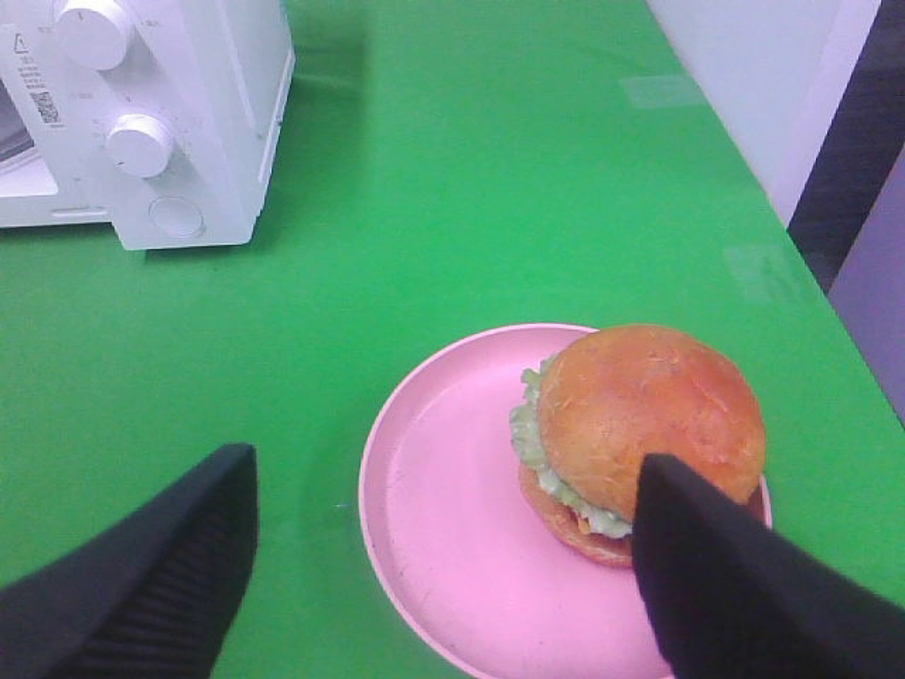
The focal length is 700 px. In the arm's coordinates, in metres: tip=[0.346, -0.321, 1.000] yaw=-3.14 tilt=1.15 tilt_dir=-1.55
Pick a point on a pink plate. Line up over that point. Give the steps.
Pink plate: at (453, 552)
Going straight down, the gripper lands: below the picture
Offset right in the picture ≈ -0.004 m
Offset up in the picture ≈ 0.110 m
Picture right, in the arm's axes = (cos(yaw), sin(yaw)) = (cos(-3.14), sin(-3.14)) = (-1.000, -0.002)
Picture up, in the arm's axes = (-sin(yaw), cos(yaw)) = (0.002, -1.000)
Move = offset right × picture right + offset up × picture up = -0.004 × (-1.000, -0.002) + 0.110 × (0.002, -1.000) = (0.004, -0.110) m
Goal = tip + move = (0.346, -0.321) + (0.004, -0.110) = (0.350, -0.431) m
Distance to move = √(0.004² + (-0.110)²) = 0.110 m
Lined up to begin with (within 0.02 m)? 0.110 ≥ 0.02, so no
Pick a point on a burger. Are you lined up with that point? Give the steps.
Burger: at (641, 432)
Going straight down, the gripper lands: below the picture
Offset right in the picture ≈ 0.080 m
Offset up in the picture ≈ 0.118 m
Picture right, in the arm's axes = (cos(yaw), sin(yaw)) = (cos(-3.14), sin(-3.14)) = (-1.000, -0.002)
Picture up, in the arm's axes = (-sin(yaw), cos(yaw)) = (0.002, -1.000)
Move = offset right × picture right + offset up × picture up = 0.080 × (-1.000, -0.002) + 0.118 × (0.002, -1.000) = (-0.080, -0.118) m
Goal = tip + move = (0.346, -0.321) + (-0.080, -0.118) = (0.266, -0.439) m
Distance to move = √((-0.080)² + (-0.118)²) = 0.143 m
Lined up (within 0.02 m)? 0.143 ≥ 0.02, so no
